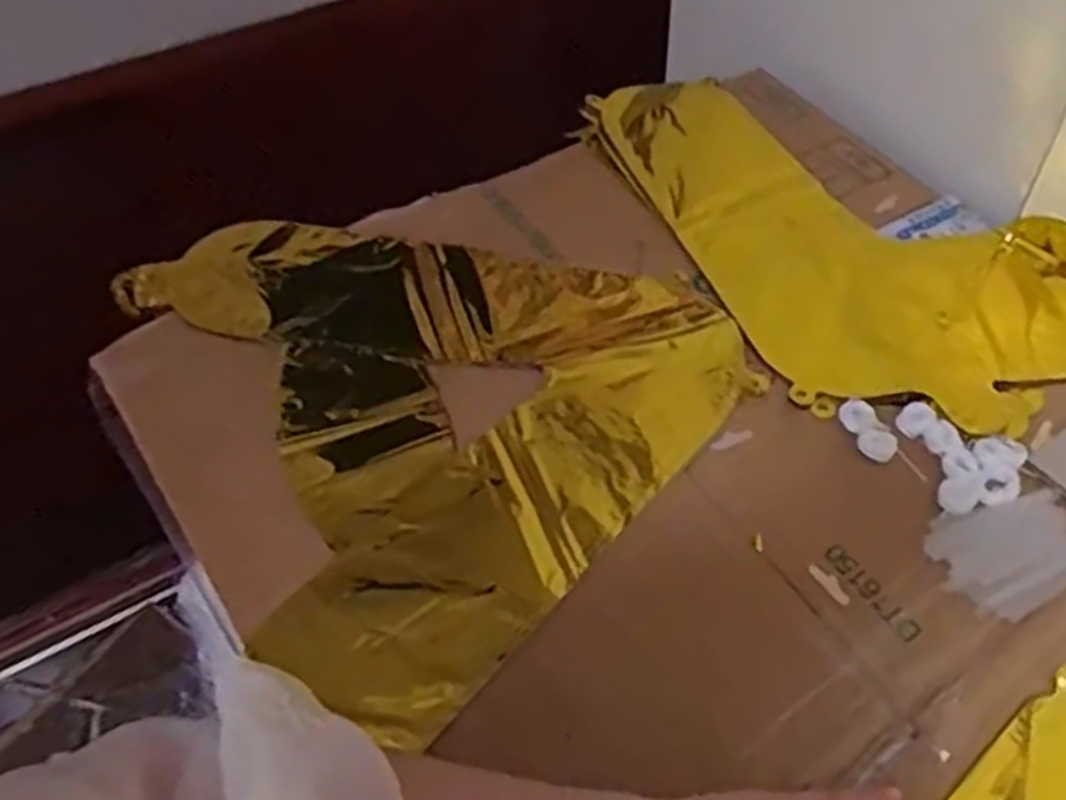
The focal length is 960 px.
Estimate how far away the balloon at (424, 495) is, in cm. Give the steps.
Edges: (127, 312), (726, 312)
Actual size ~ 36.7 cm
Size in the image = 726 - 127 = 599 px
Distance = focal length * actual size / size in the image = 960 * 36.7 / 599 = 58.8 cm
